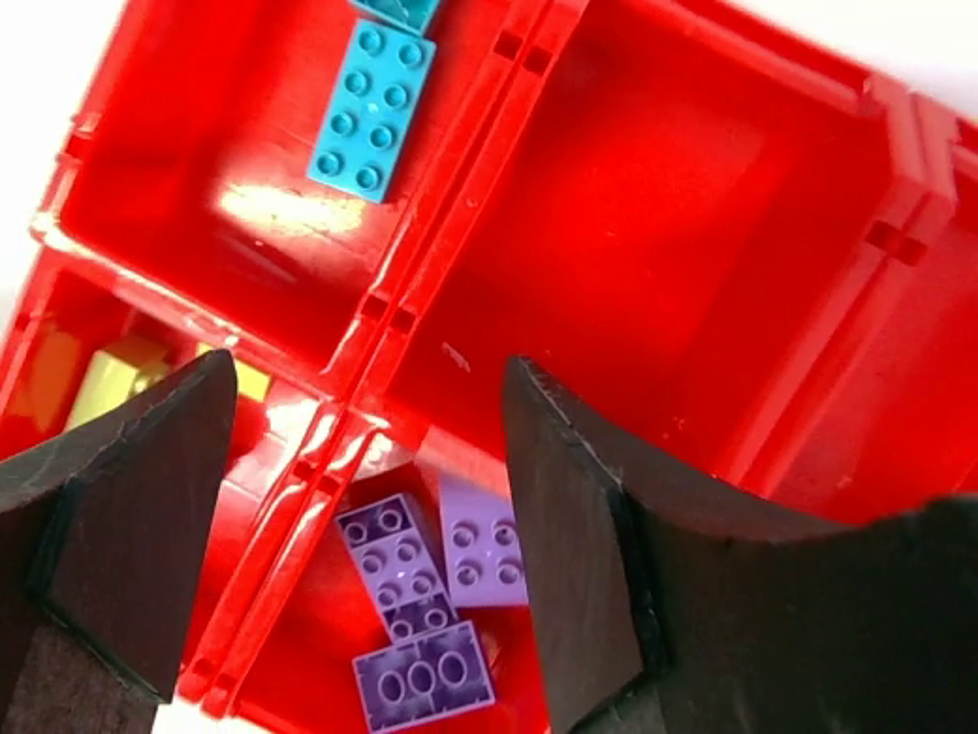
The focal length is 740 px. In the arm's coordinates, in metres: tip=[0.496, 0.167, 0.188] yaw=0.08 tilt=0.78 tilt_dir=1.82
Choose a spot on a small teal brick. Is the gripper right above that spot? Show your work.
Small teal brick: at (382, 76)
Going straight down, the gripper lands at: (420, 308)
Offset right in the picture ≈ -0.022 m
Offset up in the picture ≈ 0.080 m
Picture right, in the arm's axes = (cos(yaw), sin(yaw)) = (cos(0.08), sin(0.08)) = (0.997, 0.080)
Picture up, in the arm's axes = (-sin(yaw), cos(yaw)) = (-0.080, 0.997)
Move = offset right * picture right + offset up * picture up = -0.022 * (0.997, 0.080) + 0.080 * (-0.080, 0.997) = (-0.028, 0.078) m
Target = tip + move = (0.496, 0.167) + (-0.028, 0.078) = (0.468, 0.245) m
Length of the move = sqrt((-0.028)^2 + 0.078^2) = 0.083 m
Lined up (within 0.02 m)? 0.083 >= 0.02, so no
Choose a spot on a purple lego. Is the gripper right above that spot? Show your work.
Purple lego: at (427, 678)
Going straight down, the gripper lands at: (420, 308)
Offset right in the picture ≈ -0.005 m
Offset up in the picture ≈ -0.169 m
Picture right, in the arm's axes = (cos(yaw), sin(yaw)) = (cos(0.08), sin(0.08)) = (0.997, 0.080)
Picture up, in the arm's axes = (-sin(yaw), cos(yaw)) = (-0.080, 0.997)
Move = offset right * picture right + offset up * picture up = -0.005 * (0.997, 0.080) + (-0.169) * (-0.080, 0.997) = (0.009, -0.169) m
Target = tip + move = (0.496, 0.167) + (0.009, -0.169) = (0.505, -0.002) m
Length of the move = sqrt(0.009^2 + (-0.169)^2) = 0.169 m
Lined up (within 0.02 m)? 0.169 >= 0.02, so no
